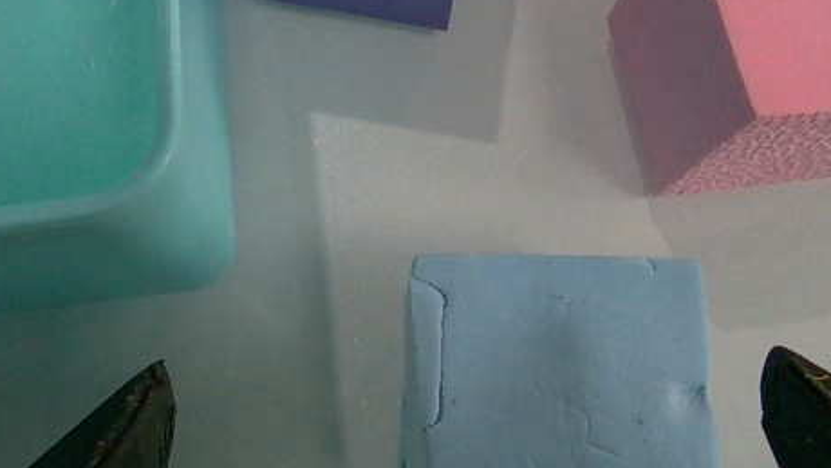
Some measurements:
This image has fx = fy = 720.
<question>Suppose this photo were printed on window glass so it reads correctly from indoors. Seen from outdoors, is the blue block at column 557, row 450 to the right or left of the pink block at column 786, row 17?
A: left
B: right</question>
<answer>B: right</answer>
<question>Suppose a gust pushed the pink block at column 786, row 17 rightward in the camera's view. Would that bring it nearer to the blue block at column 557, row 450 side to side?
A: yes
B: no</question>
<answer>B: no</answer>
